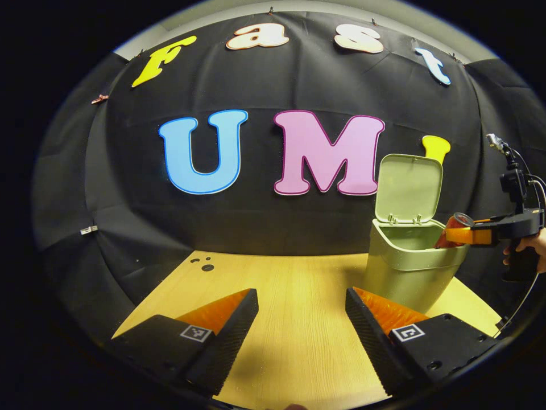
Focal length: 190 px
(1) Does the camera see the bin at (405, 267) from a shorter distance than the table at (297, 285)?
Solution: Yes.
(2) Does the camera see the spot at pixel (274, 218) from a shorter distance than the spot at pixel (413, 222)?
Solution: No.
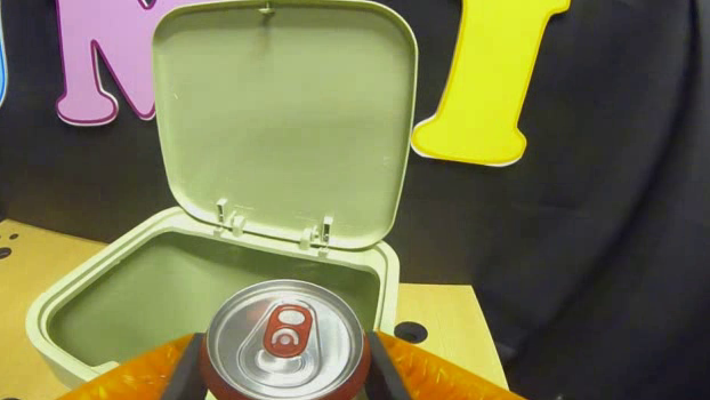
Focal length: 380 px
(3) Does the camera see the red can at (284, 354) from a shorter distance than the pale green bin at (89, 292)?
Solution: Yes.
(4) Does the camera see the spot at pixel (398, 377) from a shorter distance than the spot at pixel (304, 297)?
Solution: Yes.
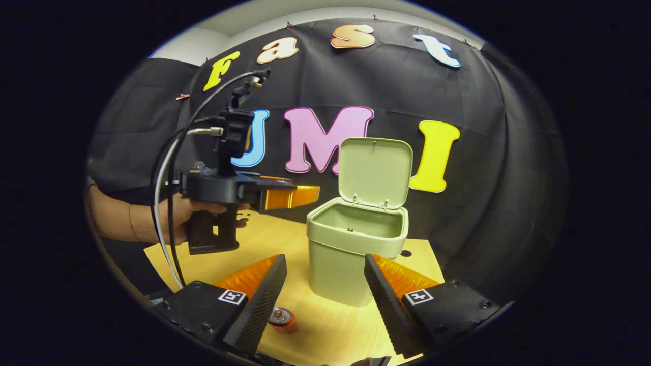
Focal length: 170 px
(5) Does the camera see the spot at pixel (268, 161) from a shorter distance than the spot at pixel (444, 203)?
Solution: No.
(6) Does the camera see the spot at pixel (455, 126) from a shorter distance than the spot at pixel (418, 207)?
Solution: Yes.
